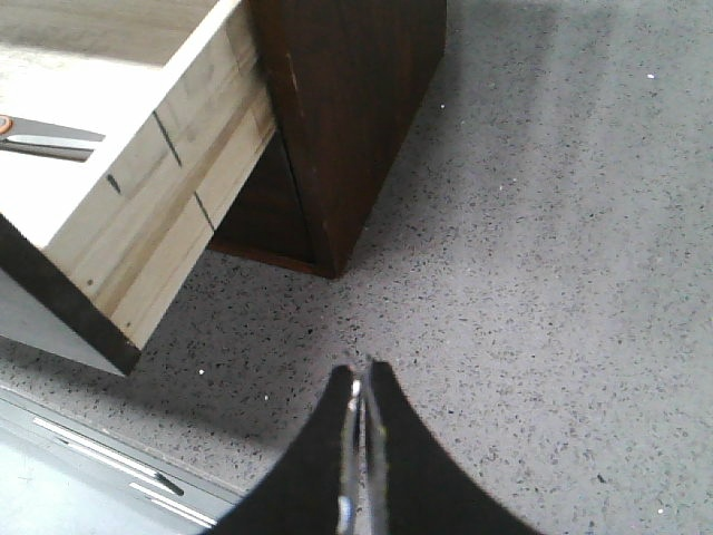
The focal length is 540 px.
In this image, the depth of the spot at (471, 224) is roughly 0.352 m.
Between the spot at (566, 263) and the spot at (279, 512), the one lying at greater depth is the spot at (566, 263).
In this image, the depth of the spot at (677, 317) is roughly 0.298 m.
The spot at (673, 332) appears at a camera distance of 0.293 m.
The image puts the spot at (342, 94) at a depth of 0.273 m.
